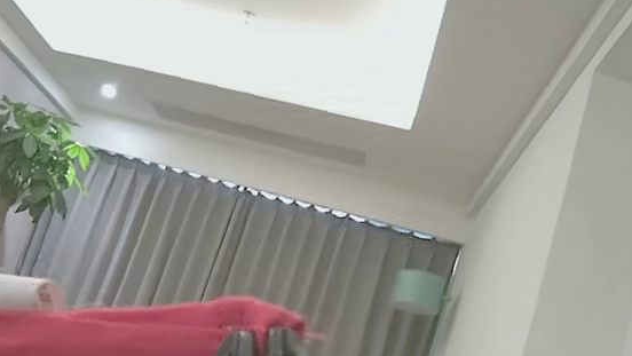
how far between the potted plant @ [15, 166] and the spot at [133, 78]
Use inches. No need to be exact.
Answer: 38in
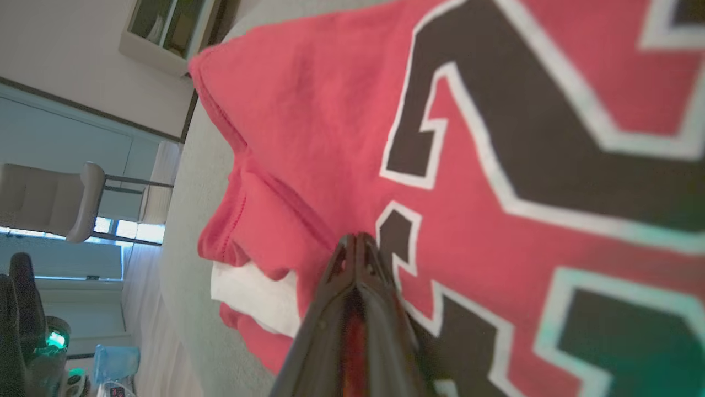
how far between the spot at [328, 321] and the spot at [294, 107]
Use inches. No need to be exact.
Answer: 3in
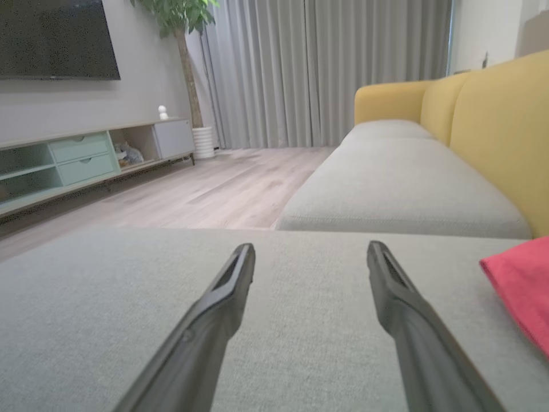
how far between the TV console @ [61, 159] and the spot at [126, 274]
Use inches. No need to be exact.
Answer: 78in
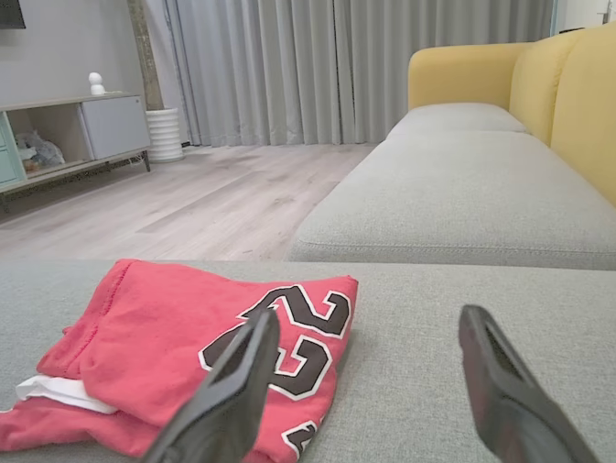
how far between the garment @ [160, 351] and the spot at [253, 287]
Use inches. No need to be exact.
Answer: 3in
